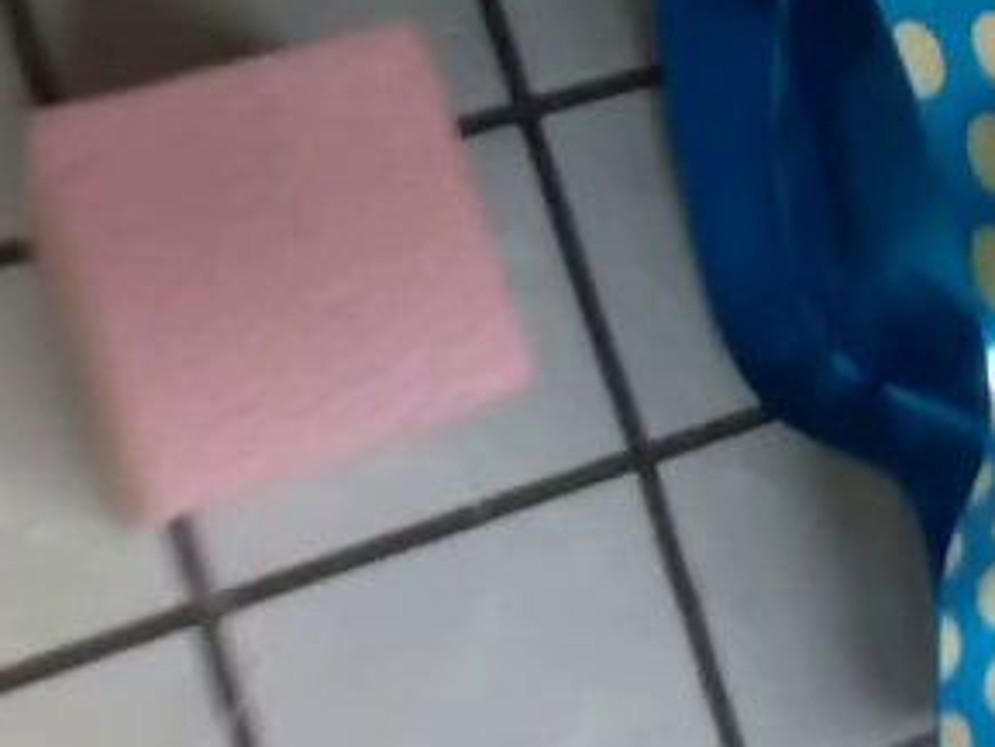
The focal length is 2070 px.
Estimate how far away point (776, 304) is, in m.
0.23
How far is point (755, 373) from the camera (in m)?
0.23
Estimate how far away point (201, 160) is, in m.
0.18
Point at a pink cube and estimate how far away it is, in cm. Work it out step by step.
Location: (263, 228)
Opposite edges: (75, 326), (476, 190)
Apparent span = √((476 - 75)² + (326 - 190)²) = 423 px
Actual span ≈ 3.7 cm
Depth = focal length × actual span / apparent span = 2070 × 3.7 / 423 = 18.1 cm
